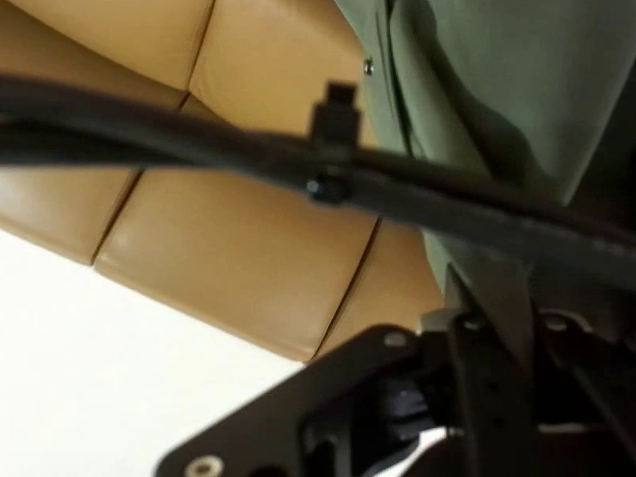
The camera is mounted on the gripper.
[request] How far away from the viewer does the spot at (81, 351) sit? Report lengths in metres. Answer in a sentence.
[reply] The distance between the lens and the spot at (81, 351) is 1.46 m.
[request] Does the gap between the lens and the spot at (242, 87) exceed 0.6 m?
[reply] yes
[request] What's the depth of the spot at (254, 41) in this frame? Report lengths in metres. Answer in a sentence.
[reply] From where the picture was taken, the spot at (254, 41) is about 1.12 m away.
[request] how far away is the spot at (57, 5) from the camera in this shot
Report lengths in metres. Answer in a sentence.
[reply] The range from the camera to the spot at (57, 5) is 1.25 m.
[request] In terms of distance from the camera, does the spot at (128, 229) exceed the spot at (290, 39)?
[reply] yes
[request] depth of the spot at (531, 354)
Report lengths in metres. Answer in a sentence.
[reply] From the viewpoint of this photo, the spot at (531, 354) is 0.11 m away.
